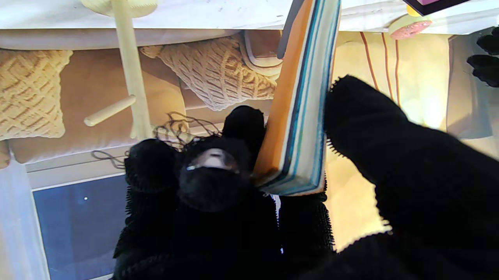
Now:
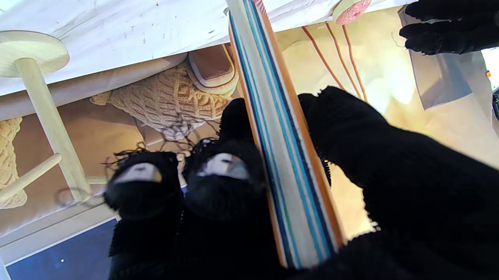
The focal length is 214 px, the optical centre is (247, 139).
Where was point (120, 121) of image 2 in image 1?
[165, 79]
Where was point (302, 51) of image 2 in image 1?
[353, 52]
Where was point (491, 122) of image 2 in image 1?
out of view
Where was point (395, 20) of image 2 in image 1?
[445, 46]
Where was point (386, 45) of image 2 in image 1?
[430, 68]
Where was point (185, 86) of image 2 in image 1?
[234, 59]
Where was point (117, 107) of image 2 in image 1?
[165, 64]
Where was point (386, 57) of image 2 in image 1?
[427, 80]
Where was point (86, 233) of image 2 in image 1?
[113, 178]
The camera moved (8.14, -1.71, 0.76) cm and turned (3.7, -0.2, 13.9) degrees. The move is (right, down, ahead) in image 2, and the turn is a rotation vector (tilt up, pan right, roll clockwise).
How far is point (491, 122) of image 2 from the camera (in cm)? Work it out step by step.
In image 1: out of view, so can't triangulate
Depth ≈ 87.7 cm
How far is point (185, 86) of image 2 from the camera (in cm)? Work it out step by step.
In image 1: (234, 59)
Lens distortion: small
Without the rotation = (234, 59) rotated by (-3.7, 0.2, -13.9) degrees = (218, 80)
Disparity in x = 218 - 185 = 33 px
Pixels from centre = 218 - 247 = -29 px
Depth = (focal length * move right - pixels from centre * move ahead) / disparity = (214 * 8.14 - (-29) * 0.76) / 33 = (1741.96 - (-22.04)) / 33 = 1764 / 33 = 53.5 cm
